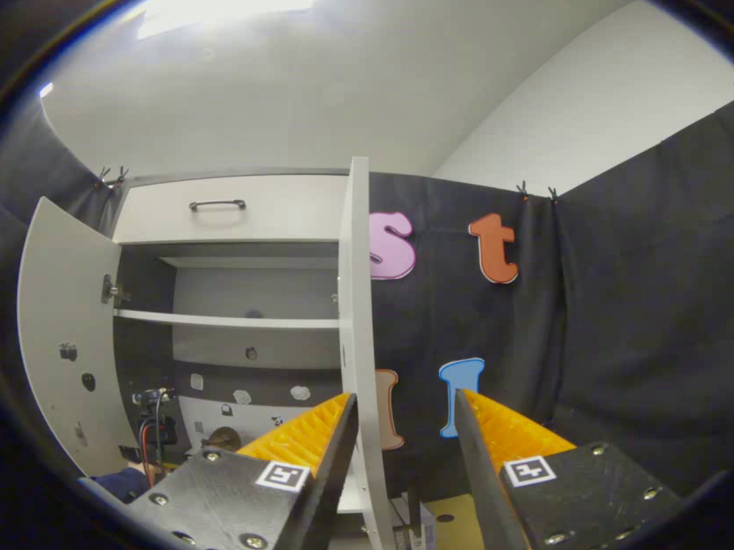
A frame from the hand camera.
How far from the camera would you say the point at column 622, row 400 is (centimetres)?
~54.2 centimetres
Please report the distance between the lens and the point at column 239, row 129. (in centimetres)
~203.5 centimetres
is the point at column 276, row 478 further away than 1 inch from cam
yes
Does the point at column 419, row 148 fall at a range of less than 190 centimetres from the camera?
no
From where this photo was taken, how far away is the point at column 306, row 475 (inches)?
~2.7 inches
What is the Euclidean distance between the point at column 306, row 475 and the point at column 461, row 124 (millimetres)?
~2826 millimetres
